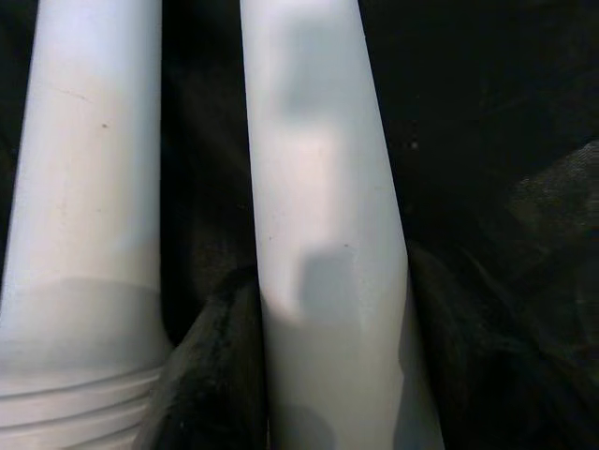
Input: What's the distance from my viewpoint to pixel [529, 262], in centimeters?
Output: Maybe 10.1cm.
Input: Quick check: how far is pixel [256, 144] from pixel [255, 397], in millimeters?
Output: Best guess: 56mm.
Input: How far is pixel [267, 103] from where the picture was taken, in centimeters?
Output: Somewhere near 9.0cm.
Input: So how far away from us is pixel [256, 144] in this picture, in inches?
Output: Roughly 3.6in from the viewpoint.
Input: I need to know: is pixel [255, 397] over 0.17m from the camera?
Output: No
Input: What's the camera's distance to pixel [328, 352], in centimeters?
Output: It's 7.3cm away.
